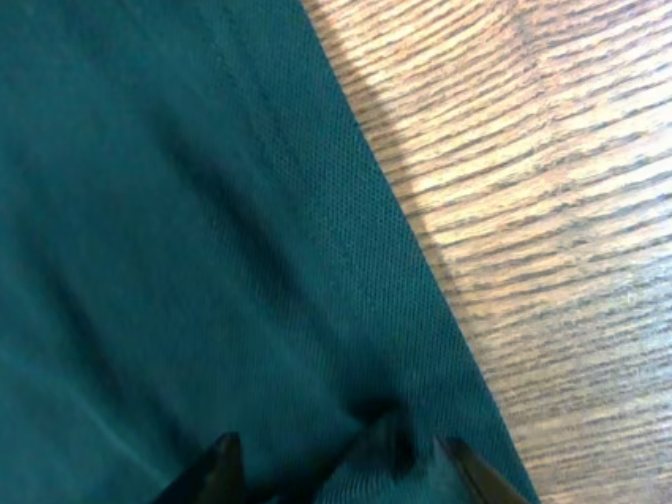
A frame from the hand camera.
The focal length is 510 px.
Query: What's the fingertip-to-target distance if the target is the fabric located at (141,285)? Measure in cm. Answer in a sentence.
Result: The straight-line distance between the gripper tips and the fabric located at (141,285) is 6.7 cm.
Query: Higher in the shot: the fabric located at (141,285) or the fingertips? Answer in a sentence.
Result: In the shot, the fabric located at (141,285) appears higher than the fingertips.
